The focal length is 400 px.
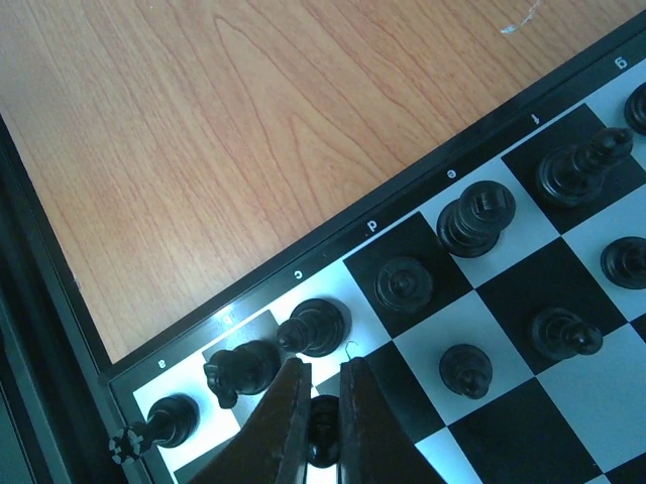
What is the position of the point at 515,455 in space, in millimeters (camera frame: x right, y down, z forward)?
(58, 65, 119)

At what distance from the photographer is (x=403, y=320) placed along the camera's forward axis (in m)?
0.131

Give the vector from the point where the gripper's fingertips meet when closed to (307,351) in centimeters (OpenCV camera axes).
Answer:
(-0.6, 0.2, 3.4)

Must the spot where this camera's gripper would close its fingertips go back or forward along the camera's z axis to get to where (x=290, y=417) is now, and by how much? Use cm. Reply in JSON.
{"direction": "back", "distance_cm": 3.0}

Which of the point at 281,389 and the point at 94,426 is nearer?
the point at 281,389

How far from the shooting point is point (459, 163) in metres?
0.133

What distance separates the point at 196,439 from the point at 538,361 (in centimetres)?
12.0

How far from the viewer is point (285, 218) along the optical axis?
0.533 feet

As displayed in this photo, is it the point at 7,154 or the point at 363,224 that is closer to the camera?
the point at 363,224

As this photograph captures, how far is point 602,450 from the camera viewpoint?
11.4 centimetres

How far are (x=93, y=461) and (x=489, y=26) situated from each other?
0.256 m

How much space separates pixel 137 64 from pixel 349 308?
0.155 m

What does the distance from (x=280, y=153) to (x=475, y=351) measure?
10.6 cm

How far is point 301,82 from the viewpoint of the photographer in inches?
6.63

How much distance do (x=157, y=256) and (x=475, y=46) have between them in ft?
0.517

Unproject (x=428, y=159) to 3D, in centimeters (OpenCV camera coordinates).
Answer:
(3.6, -2.8, 13.7)

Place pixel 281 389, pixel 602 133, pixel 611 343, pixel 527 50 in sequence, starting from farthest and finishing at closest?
1. pixel 527 50
2. pixel 611 343
3. pixel 602 133
4. pixel 281 389

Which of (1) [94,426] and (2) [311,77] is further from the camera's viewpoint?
(1) [94,426]

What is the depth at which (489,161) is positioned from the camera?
0.430ft

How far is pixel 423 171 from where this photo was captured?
0.446ft

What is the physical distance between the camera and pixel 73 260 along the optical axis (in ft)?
0.599

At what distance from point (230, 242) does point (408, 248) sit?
0.075 metres

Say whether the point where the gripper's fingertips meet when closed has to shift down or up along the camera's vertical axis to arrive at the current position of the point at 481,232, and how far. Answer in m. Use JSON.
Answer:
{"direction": "up", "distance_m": 0.036}

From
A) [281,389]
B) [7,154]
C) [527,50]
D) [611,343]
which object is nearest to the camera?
[281,389]

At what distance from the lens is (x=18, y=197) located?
0.734 feet

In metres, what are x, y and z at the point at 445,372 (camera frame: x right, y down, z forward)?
(0.037, 0.040, 0.119)

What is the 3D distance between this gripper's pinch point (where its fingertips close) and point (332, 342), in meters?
0.033
